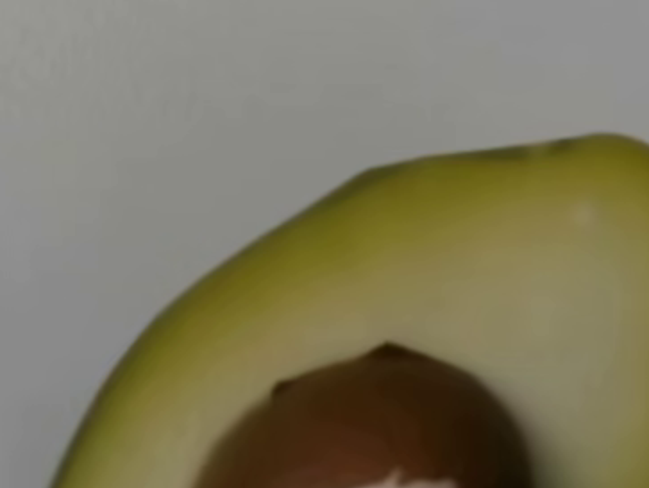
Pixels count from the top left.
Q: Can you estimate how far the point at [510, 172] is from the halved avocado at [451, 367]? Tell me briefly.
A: It comes to 2.4 centimetres.
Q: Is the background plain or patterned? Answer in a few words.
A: Plain grey, no clear pattern
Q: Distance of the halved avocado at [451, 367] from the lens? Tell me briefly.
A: Around 11.6 centimetres.
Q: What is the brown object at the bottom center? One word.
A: Pit
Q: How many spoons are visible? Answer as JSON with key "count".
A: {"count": 0}
